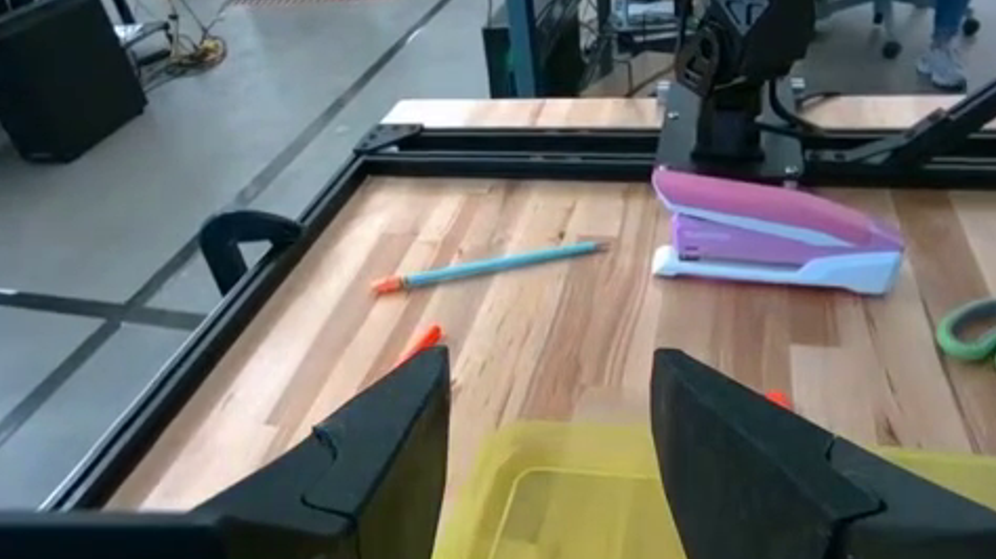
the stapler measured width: 7.0 centimetres.
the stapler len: 14.9 centimetres.
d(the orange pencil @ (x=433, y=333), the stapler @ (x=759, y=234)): 24.4 centimetres.
